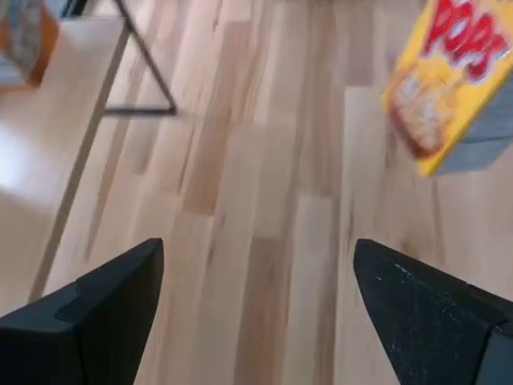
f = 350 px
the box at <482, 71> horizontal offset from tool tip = right by 11.2 centimetres
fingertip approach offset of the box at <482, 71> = 8.1 centimetres
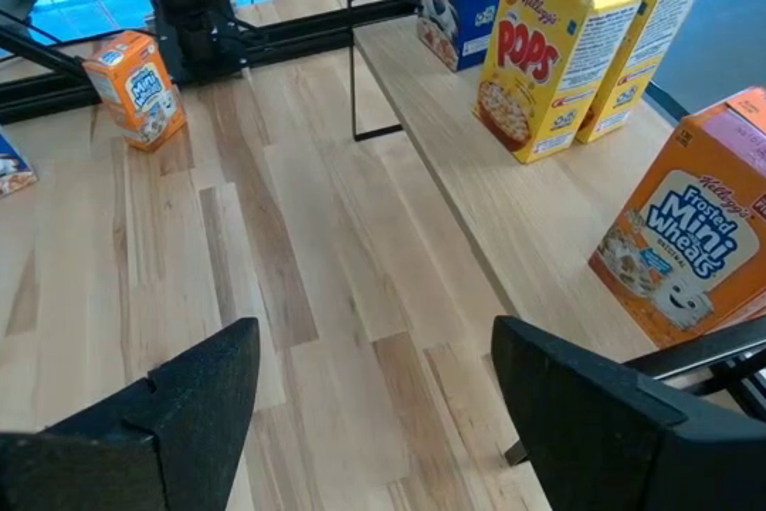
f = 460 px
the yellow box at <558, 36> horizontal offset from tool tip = right by 12.2 centimetres
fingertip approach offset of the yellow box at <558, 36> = 20.8 centimetres
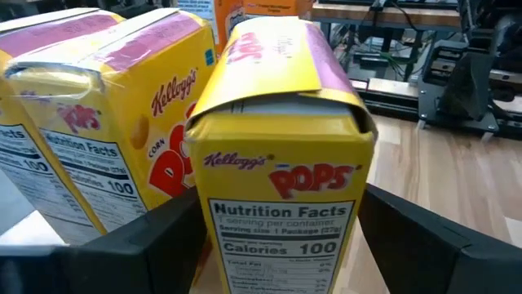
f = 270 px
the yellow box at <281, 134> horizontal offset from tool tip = left by 0.6 centimetres
